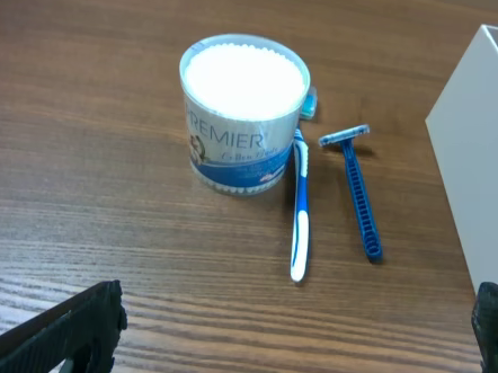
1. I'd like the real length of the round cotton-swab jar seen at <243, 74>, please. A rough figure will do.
105mm.
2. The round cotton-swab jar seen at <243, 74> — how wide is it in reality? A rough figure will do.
68mm.
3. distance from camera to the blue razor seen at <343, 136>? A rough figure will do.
298mm.
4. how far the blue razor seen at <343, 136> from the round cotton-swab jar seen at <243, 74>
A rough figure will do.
106mm.
